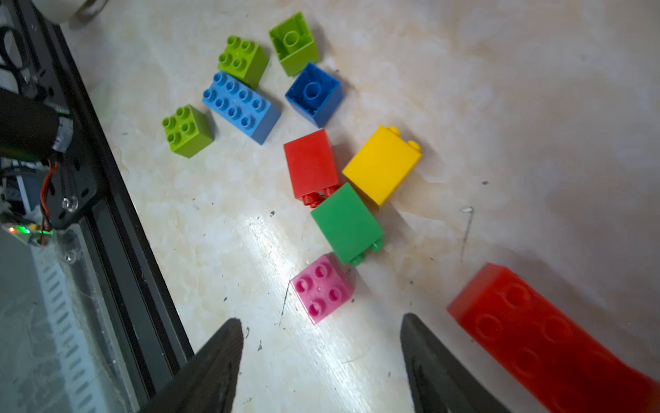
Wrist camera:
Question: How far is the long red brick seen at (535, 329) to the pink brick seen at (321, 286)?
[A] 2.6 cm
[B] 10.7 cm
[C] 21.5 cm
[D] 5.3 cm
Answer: B

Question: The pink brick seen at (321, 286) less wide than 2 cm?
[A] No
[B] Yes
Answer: A

